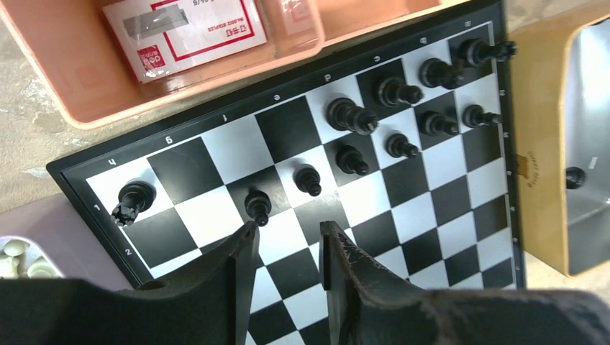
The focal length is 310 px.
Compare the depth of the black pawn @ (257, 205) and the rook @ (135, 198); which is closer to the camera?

the rook

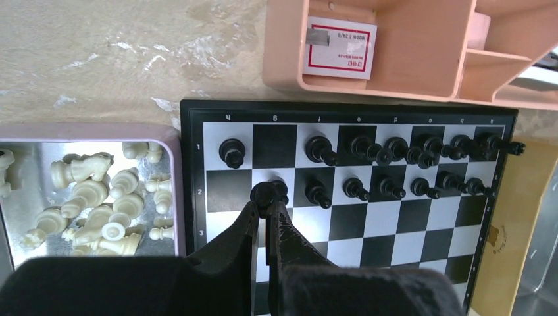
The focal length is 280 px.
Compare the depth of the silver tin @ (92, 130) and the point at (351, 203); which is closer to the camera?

the silver tin @ (92, 130)

